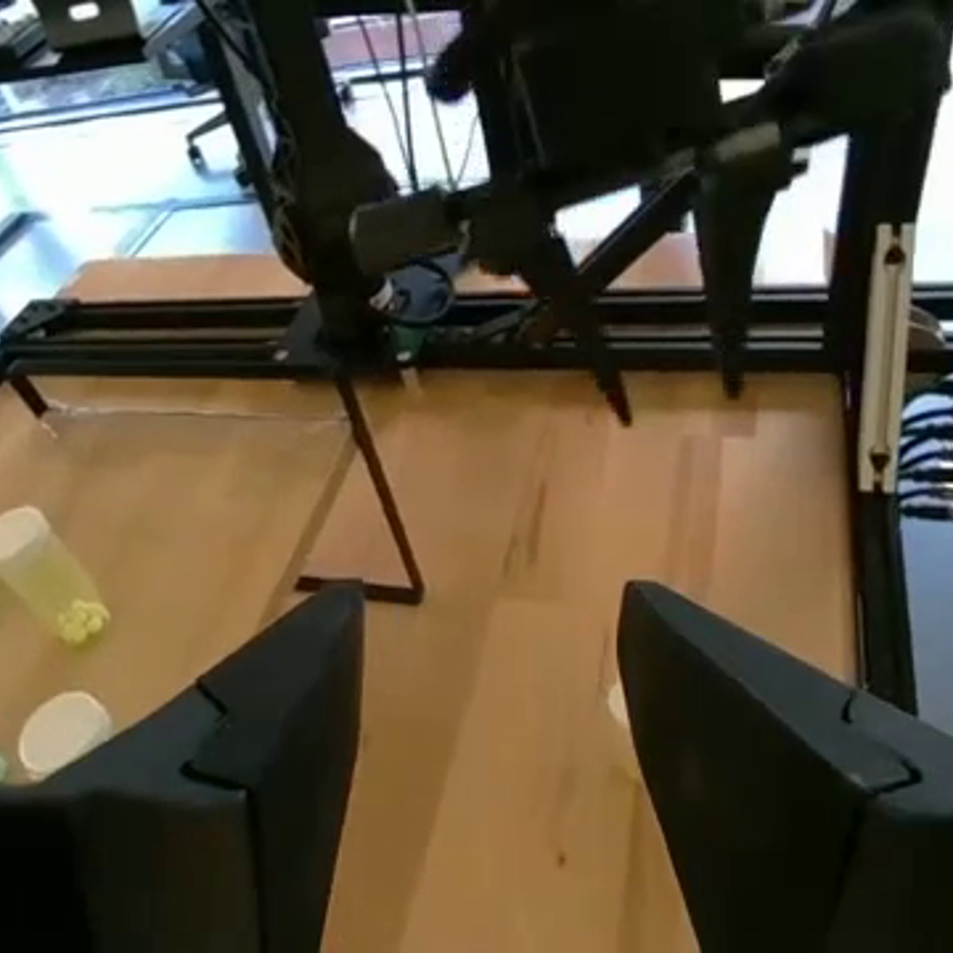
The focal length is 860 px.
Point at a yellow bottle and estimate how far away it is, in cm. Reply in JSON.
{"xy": [25, 554], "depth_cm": 31.8}
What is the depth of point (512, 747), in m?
0.44
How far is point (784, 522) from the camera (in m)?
0.50
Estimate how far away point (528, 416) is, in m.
0.61
